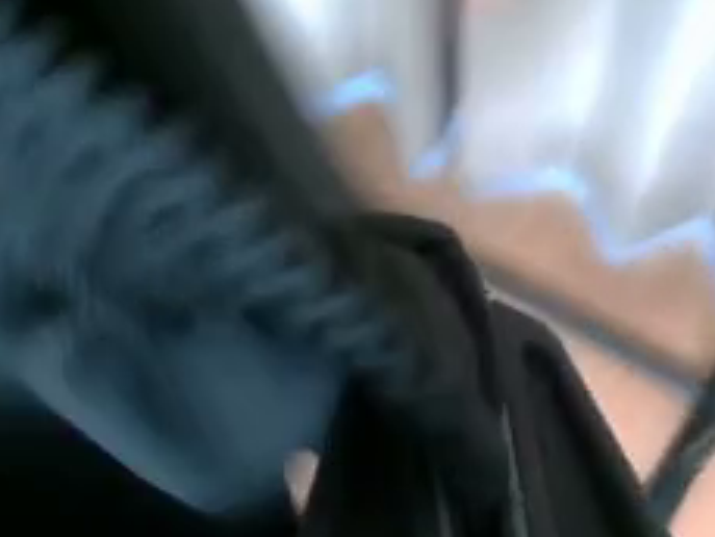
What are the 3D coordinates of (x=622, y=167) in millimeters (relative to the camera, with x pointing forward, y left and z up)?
(1093, -283, 105)

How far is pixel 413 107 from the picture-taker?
47.25 inches

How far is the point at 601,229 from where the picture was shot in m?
1.259

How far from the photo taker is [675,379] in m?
1.201

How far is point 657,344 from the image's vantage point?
1.229 metres

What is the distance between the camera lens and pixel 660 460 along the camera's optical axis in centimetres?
116.4

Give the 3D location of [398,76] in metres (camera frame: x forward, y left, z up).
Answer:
(1.190, -0.048, 0.215)

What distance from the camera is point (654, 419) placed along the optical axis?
119.0 cm

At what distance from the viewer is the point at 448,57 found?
3.587 feet

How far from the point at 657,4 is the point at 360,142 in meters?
0.562

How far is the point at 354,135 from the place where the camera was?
1358mm

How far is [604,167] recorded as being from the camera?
45.26 inches

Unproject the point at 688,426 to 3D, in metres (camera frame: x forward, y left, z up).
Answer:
(1.175, -0.390, -0.187)
